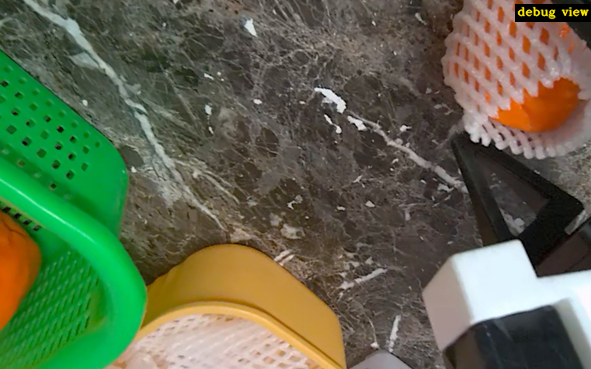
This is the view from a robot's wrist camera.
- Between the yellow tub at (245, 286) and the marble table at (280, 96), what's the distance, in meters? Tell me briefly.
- ~0.113 m
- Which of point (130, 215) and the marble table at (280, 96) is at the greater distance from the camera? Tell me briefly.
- Point (130, 215).
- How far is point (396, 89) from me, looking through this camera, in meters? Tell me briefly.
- Somewhere near 0.259 m.
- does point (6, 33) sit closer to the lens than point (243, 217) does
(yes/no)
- Yes.
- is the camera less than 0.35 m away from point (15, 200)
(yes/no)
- Yes.
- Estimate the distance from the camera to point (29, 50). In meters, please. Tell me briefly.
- About 0.265 m.
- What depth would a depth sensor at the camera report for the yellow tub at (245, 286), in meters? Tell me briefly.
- 0.297 m or so.
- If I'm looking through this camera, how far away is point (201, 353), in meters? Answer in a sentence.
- The depth is 0.317 m.
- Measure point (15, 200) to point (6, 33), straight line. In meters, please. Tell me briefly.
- About 0.113 m apart.
